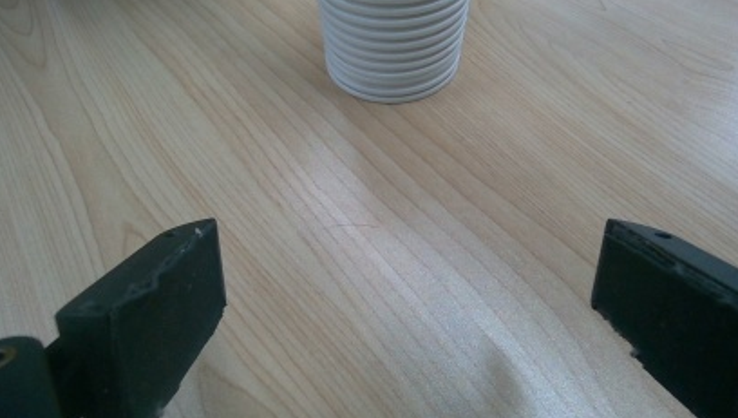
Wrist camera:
the spot at pixel column 371, row 353 camera range: 0.137 m
which nearer the spot at pixel column 344, row 207 vs the spot at pixel column 223, row 395: the spot at pixel column 223, row 395
the spot at pixel column 523, row 389 distance to camera: 0.128 m
